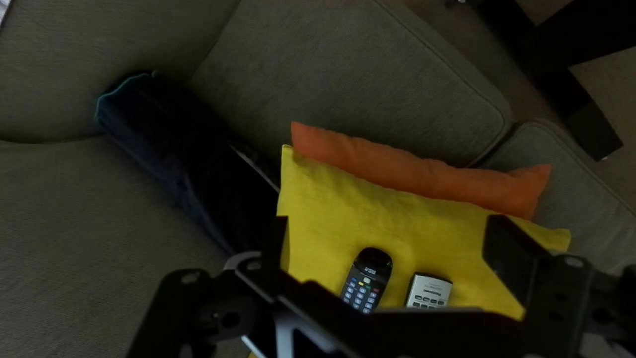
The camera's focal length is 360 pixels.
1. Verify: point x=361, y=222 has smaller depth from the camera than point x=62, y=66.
Yes.
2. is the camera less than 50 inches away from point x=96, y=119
Yes.
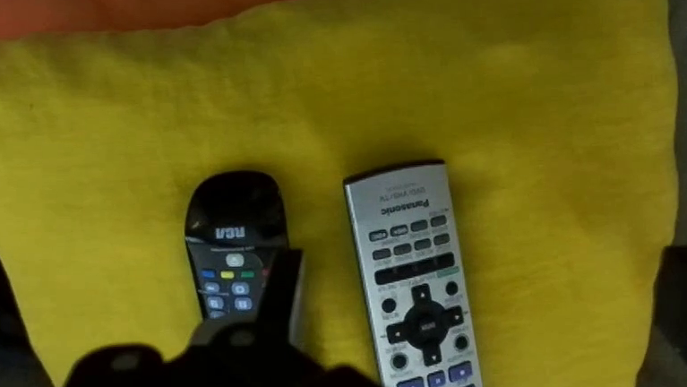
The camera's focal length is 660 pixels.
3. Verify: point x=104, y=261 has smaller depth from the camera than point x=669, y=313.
No.
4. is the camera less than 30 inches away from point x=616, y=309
Yes.
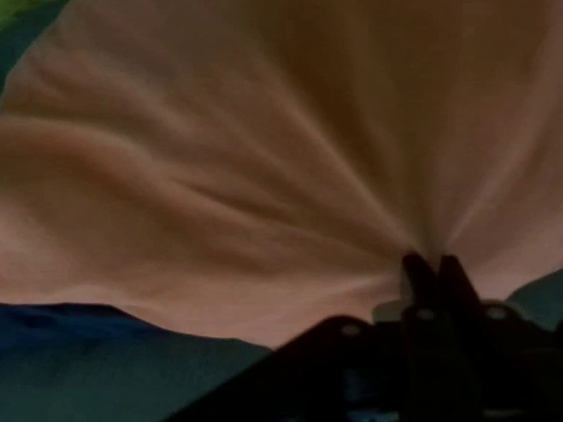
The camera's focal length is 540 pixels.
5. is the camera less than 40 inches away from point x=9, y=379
Yes.
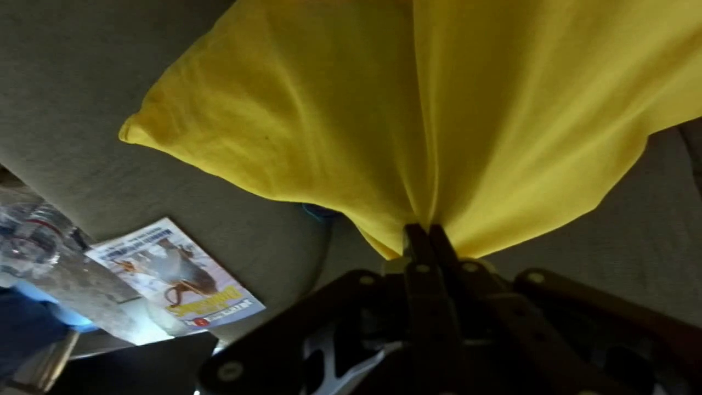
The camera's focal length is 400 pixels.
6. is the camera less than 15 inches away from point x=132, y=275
No.
